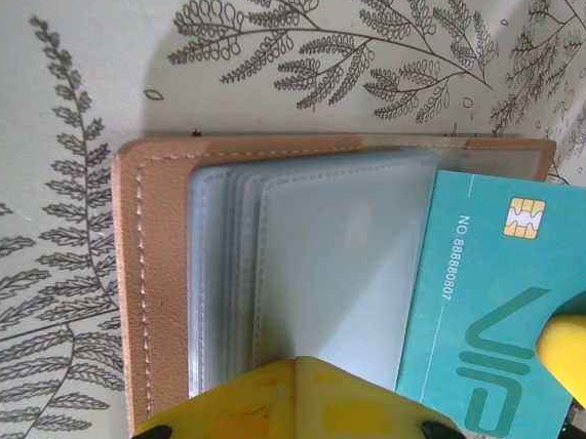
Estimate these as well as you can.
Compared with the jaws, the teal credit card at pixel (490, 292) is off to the right.
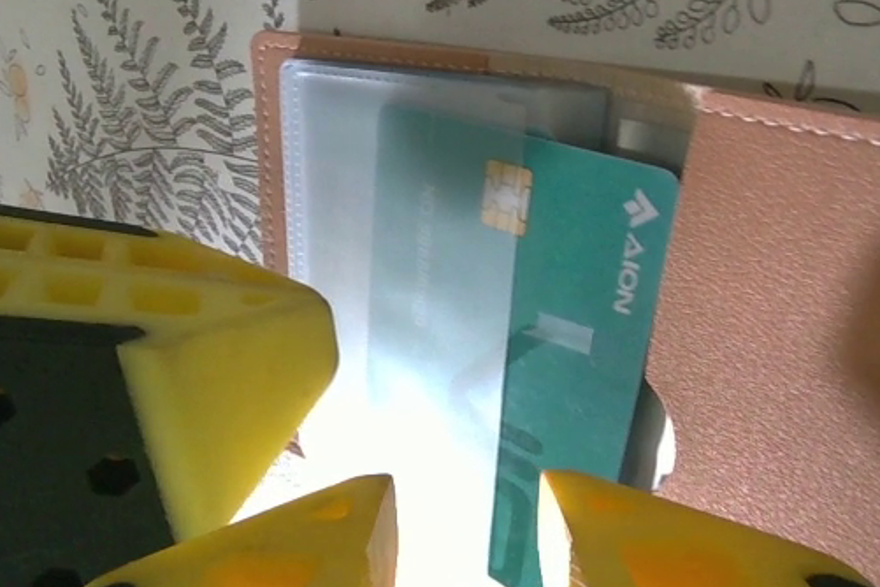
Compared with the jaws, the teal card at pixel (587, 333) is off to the right.
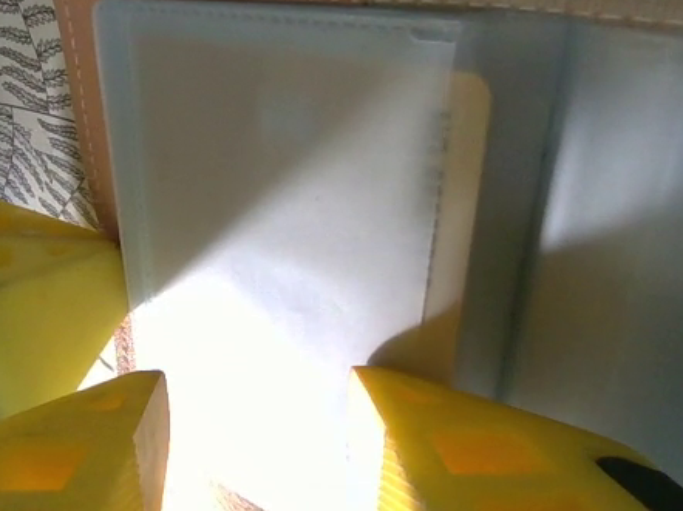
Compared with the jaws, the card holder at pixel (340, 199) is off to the right.
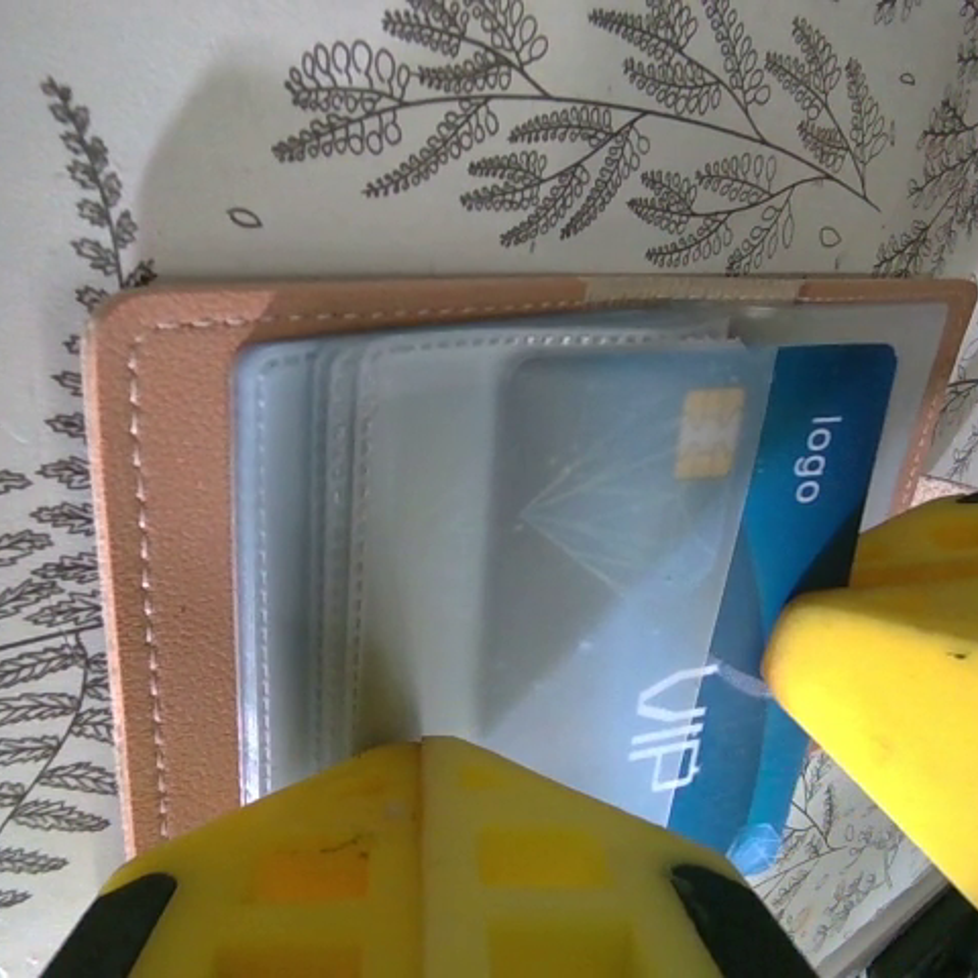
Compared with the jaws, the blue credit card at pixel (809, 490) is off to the right.
